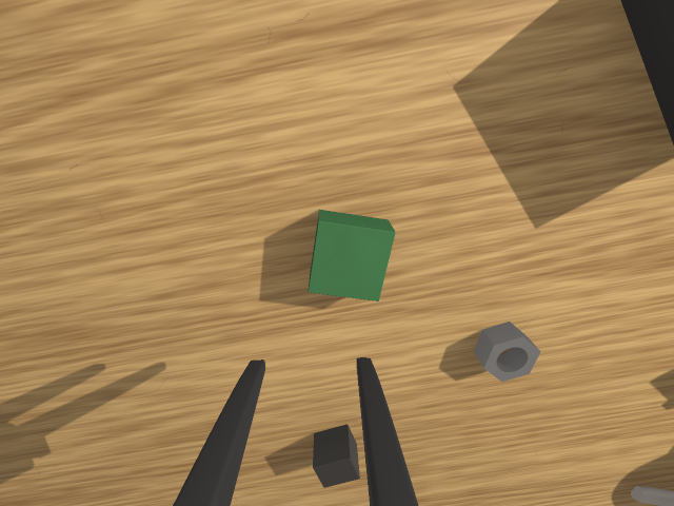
1. How far are the gripper fingertips from the nut @ 510,358? Reply in plain English.
Straight-line range from the fingertips to the nut @ 510,358: 0.166 m.
2. L/R offset to point 543,272 from the tips? Reply in plain English.
The left/right gap between the gripper fingers and point 543,272 measures 0.142 m right.
3. How do I reposition the tool tip sideways and up or down so it's aimed at the plug @ 653,495? Reply in plain English.
To line the gripper up with the plug @ 653,495, it should move 0.287 m right and 0.215 m down.
4. Would the gripper have to move left or right to meet the block @ 350,255? Reply in plain English.
The block @ 350,255 is positioned to the gripper's right.
5. How far do you have to raise or lower the gripper, in its own frame, to point straight at the block @ 335,456? Reply in plain English.
In the wrist camera image, the vertical offset of the block @ 335,456 from the gripper's pointing line is 0.132 m down.
6. What is the full left/right, up/down, forward/back move of the jaws toward point 161,52? Reply in plain English.
In gripper coordinates, the offset from the fingertips to point 161,52 is 0.073 m left, 0.119 m up and 0.077 m forward.
7. Tell me whether the jaws would still fall short of the plug @ 653,495 once pushed 0.2 m along their axis. True or false?
false
